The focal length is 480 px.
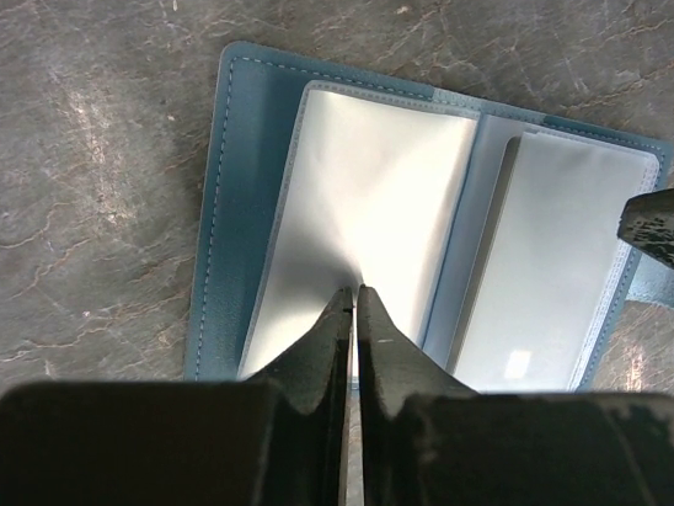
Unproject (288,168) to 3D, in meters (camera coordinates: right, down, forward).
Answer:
(-0.013, -0.023, 0.132)

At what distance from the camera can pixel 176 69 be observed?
12.4 centimetres

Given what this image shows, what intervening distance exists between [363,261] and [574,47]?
0.096 m

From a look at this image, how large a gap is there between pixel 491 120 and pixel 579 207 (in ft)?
0.143

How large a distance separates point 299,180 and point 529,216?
0.246 feet

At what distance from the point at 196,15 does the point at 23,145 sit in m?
0.054

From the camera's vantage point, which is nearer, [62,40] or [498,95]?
[62,40]

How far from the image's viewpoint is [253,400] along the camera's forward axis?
0.036 meters

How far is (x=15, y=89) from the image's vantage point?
0.118 meters

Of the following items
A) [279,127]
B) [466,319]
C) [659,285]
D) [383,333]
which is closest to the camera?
[383,333]

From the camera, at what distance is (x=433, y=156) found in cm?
14.0

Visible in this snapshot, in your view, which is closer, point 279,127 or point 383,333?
point 383,333

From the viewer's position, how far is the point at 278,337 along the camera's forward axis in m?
0.151

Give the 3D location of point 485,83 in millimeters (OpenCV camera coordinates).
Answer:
(46, -52, 145)

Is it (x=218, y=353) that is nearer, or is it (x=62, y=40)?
(x=62, y=40)

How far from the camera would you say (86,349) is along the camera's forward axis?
0.144 metres

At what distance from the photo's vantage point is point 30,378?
0.143 metres

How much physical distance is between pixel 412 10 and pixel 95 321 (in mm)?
127

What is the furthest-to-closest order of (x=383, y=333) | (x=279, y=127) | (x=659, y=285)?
1. (x=659, y=285)
2. (x=279, y=127)
3. (x=383, y=333)

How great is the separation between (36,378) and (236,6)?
4.67 inches

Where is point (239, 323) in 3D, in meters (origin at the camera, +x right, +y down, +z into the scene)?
(-0.030, 0.021, 0.150)

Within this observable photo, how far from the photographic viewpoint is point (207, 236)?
0.140 meters

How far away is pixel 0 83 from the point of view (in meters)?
0.117
